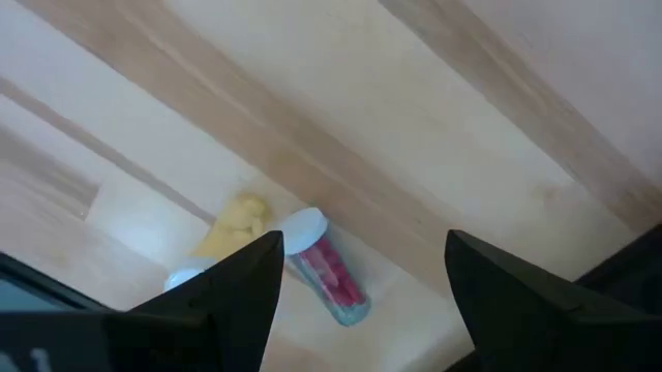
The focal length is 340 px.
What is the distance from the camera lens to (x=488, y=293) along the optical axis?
0.266 feet

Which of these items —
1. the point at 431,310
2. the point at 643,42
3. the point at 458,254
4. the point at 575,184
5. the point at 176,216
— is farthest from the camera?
the point at 431,310

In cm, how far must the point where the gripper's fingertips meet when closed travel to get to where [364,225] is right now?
6.6

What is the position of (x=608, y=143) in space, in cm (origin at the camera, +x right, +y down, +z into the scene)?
(12.0, -1.9, 14.7)

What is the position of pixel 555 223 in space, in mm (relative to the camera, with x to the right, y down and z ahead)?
(110, 18, 168)

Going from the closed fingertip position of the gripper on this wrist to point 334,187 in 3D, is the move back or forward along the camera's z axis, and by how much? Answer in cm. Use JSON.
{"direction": "forward", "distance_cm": 5.7}

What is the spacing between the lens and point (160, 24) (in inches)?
5.35

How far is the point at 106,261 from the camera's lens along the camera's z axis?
19.7 cm

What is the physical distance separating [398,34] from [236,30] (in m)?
0.065

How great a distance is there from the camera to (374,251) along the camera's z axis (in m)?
0.182

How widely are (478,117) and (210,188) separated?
13.1cm

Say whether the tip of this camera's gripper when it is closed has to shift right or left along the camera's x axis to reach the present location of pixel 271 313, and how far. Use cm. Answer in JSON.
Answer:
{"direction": "left", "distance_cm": 2.8}

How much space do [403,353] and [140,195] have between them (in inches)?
7.28

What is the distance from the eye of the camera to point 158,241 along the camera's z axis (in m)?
0.188

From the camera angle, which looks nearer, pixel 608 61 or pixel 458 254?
pixel 458 254

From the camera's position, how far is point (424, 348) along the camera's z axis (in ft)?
0.706

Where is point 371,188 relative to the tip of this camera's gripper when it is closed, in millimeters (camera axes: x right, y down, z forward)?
(7, -18, 56)

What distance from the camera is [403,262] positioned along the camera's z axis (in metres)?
0.185

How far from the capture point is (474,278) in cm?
8.7

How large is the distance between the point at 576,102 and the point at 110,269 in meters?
0.258

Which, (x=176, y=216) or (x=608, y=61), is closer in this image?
(x=608, y=61)

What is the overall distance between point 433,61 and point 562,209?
98mm

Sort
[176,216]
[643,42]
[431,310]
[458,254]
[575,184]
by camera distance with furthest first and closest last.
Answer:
[431,310] → [176,216] → [575,184] → [643,42] → [458,254]

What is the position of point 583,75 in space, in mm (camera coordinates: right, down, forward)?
(100, -45, 135)

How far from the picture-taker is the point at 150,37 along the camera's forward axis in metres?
0.139

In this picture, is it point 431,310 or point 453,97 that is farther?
point 431,310

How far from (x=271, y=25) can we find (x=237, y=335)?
0.377 feet
